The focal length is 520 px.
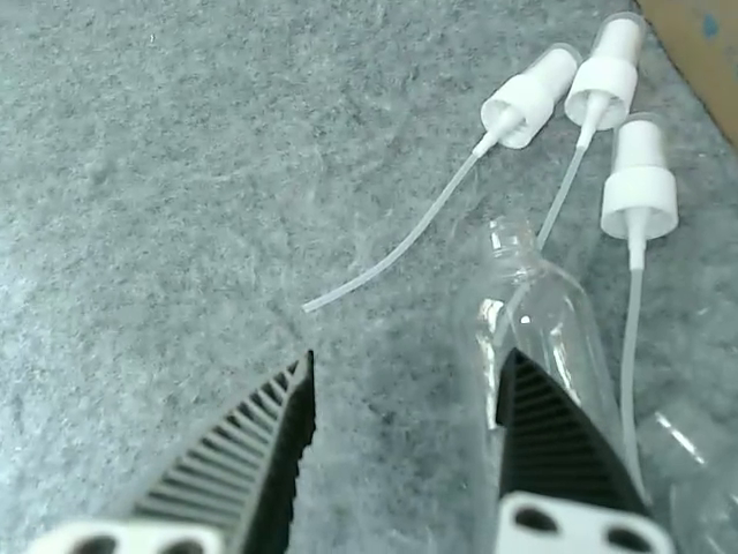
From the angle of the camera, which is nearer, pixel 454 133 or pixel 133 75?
pixel 454 133

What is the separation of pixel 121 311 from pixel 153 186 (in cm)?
5.8

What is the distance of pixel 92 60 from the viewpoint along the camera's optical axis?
0.905ft

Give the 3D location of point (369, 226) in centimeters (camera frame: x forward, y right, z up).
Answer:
(20.3, 0.1, 2.1)

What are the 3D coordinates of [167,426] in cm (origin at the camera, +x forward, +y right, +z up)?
(18.9, -7.2, -5.3)

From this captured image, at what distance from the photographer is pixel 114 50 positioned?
0.902 feet

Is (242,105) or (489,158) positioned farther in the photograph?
(242,105)

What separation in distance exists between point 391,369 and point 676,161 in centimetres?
12.7

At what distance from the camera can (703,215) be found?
179 millimetres

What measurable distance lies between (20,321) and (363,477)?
0.160m

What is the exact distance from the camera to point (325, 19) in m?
0.253

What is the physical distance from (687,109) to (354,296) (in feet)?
0.470

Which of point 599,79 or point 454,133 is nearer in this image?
point 599,79

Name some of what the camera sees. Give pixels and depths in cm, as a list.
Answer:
- spray tops (637, 191): 17.0 cm

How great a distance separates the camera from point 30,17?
0.303 meters

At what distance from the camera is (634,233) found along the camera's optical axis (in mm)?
171

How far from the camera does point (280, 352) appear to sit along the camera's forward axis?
19.1cm

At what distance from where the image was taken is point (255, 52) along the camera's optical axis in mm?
253
